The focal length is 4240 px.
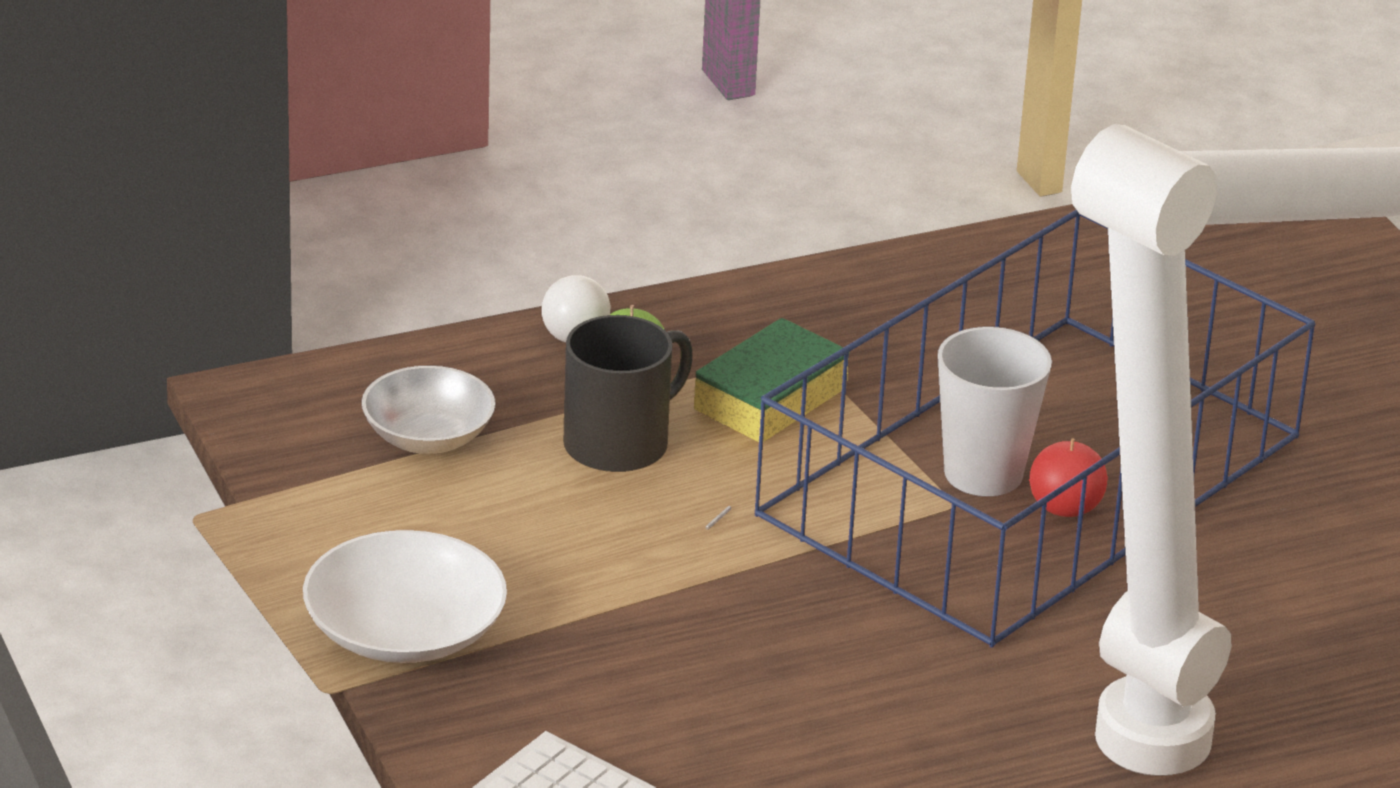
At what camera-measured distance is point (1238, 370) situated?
331.6cm

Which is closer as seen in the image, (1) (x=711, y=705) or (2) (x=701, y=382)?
(1) (x=711, y=705)

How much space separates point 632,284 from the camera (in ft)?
17.101

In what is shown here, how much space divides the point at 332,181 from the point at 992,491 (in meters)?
2.176

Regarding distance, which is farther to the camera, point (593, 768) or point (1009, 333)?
point (1009, 333)

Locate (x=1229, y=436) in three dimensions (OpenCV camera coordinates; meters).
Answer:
(0.419, 0.034, 3.352)

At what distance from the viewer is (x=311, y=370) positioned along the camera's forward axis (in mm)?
3466

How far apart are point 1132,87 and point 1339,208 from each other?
108.65 inches

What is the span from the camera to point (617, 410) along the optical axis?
3329mm

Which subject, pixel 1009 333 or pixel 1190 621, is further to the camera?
pixel 1009 333

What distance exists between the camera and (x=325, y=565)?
3193 mm

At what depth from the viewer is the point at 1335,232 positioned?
146.12 inches

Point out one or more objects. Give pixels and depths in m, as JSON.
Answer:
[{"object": "ball", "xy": [573, 304], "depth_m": 3.478}, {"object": "bowl", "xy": [404, 595], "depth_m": 3.209}]

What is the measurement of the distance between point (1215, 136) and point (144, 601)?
66.34 inches

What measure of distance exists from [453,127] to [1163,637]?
255.0cm

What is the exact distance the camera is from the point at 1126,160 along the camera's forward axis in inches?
107.91

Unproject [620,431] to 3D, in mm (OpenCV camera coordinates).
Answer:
(-63, 30, 3341)

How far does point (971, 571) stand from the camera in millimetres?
3273
